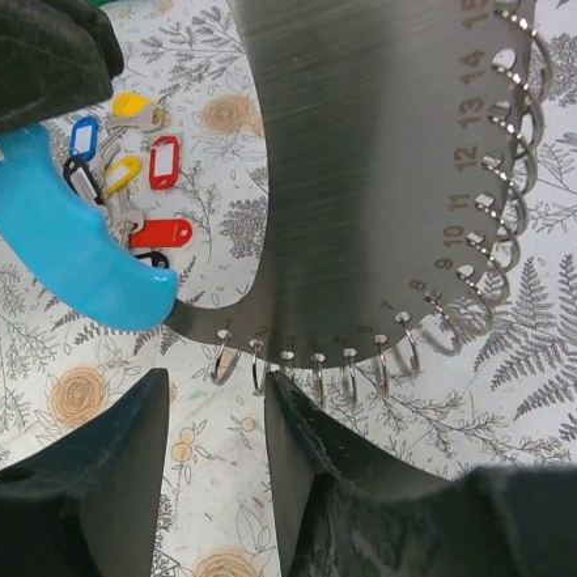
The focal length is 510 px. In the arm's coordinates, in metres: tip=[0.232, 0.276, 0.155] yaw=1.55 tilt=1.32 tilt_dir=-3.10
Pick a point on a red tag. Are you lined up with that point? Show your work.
Red tag: at (170, 232)
Going straight down, the gripper lands at: (288, 466)
Offset right in the picture ≈ -0.071 m
Offset up in the picture ≈ 0.161 m
Picture right, in the arm's axes = (cos(yaw), sin(yaw)) = (cos(1.55), sin(1.55)) = (0.021, 1.000)
Picture up, in the arm's axes = (-sin(yaw), cos(yaw)) = (-1.000, 0.021)
Move = offset right * picture right + offset up * picture up = -0.071 * (0.021, 1.000) + 0.161 * (-1.000, 0.021) = (-0.162, -0.068) m
New position = tip + move = (0.232, 0.276) + (-0.162, -0.068) = (0.070, 0.208) m
Distance to move = sqrt((-0.162)^2 + (-0.068)^2) = 0.176 m
Lined up (within 0.02 m)? 0.176 >= 0.02, so no
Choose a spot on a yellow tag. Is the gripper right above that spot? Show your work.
Yellow tag: at (124, 170)
Going straight down, the gripper lands at: (288, 466)
Offset right in the picture ≈ -0.111 m
Offset up in the picture ≈ 0.223 m
Picture right, in the arm's axes = (cos(yaw), sin(yaw)) = (cos(1.55), sin(1.55)) = (0.021, 1.000)
Picture up, in the arm's axes = (-sin(yaw), cos(yaw)) = (-1.000, 0.021)
Move = offset right * picture right + offset up * picture up = -0.111 * (0.021, 1.000) + 0.223 * (-1.000, 0.021) = (-0.225, -0.106) m
New position = tip + move = (0.232, 0.276) + (-0.225, -0.106) = (0.007, 0.170) m
Distance to move = sqrt((-0.225)^2 + (-0.106)^2) = 0.249 m
Lined up (within 0.02 m)? 0.249 >= 0.02, so no
